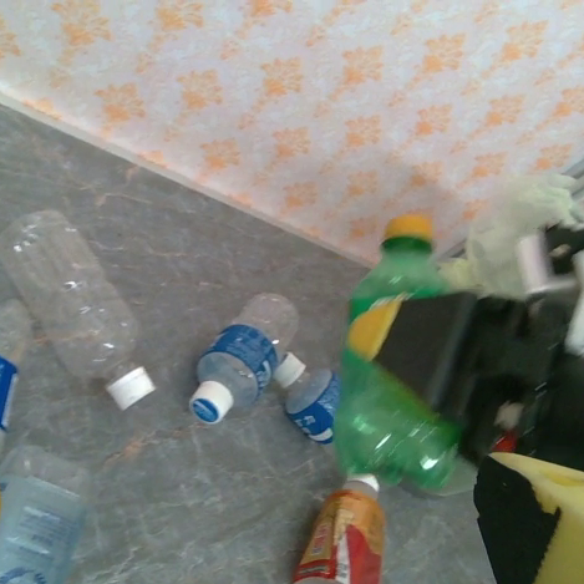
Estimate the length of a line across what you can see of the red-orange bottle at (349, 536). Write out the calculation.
Physical size ≈ 6.2 cm
Opposite edges: (310, 536), (384, 536)
Apparent size = 384 - 310 = 74 px
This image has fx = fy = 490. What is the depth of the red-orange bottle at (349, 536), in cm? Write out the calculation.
Depth = focal length × physical size / apparent size = 490 × 6.2 / 74 = 41.1 cm
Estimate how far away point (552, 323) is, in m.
0.202
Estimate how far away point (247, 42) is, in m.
0.525
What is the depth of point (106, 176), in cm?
53.6
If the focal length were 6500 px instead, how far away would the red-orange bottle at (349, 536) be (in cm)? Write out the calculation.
Depth = focal length × physical size / apparent size = 6500 × 6.2 / 74 = 544.6 cm
